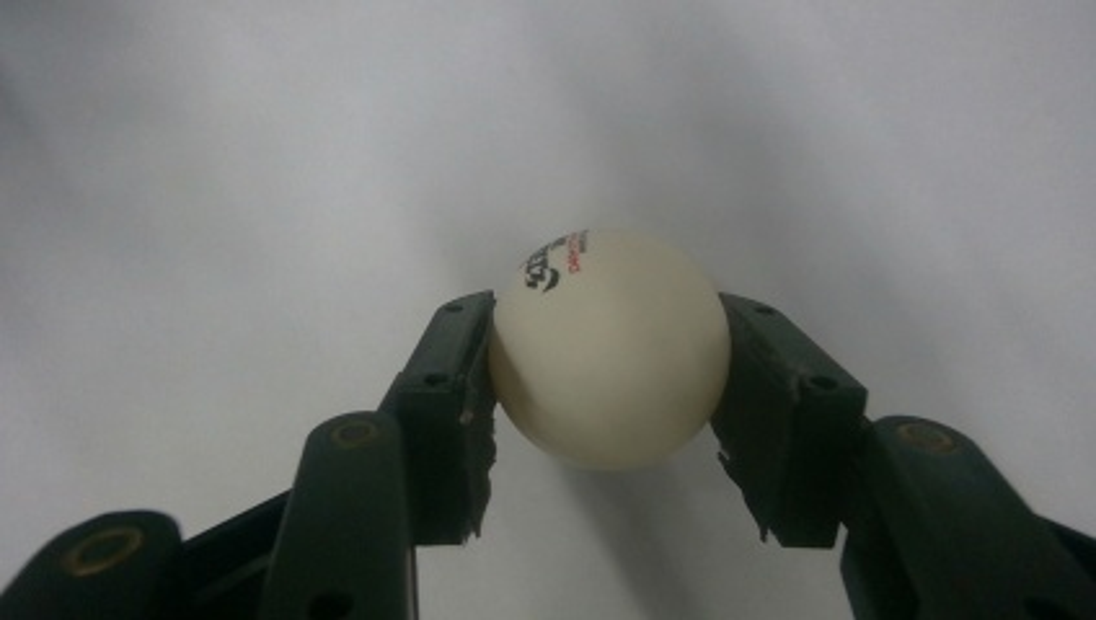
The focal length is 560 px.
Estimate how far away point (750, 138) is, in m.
0.14
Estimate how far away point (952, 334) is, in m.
0.14
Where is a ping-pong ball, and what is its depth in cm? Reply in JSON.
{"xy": [611, 334], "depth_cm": 6.4}
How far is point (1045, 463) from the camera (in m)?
0.14
